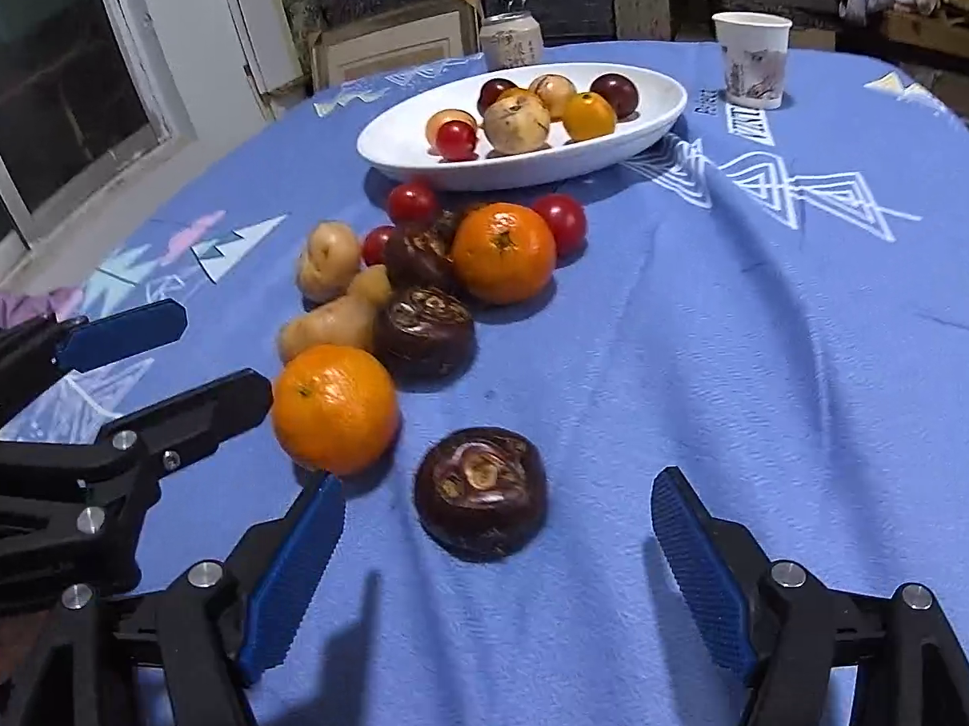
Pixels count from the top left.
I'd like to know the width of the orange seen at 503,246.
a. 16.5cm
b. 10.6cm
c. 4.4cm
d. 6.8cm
c.
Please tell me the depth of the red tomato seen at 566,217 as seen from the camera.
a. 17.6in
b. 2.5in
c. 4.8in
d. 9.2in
d.
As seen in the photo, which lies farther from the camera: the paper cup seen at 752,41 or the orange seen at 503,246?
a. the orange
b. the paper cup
b.
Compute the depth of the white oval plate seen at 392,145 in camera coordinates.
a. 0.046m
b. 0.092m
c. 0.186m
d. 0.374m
d.
